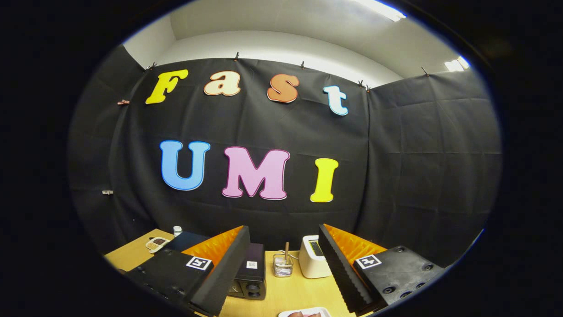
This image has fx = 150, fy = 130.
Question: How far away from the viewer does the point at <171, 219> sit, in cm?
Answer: Approx. 66.8 cm

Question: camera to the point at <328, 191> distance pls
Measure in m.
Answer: Approx. 0.869 m

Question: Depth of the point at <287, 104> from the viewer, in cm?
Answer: Approx. 88.5 cm

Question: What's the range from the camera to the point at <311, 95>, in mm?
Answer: Approx. 927 mm

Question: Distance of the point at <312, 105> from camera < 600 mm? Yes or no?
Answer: No

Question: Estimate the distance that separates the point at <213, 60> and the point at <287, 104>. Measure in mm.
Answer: Approx. 748 mm

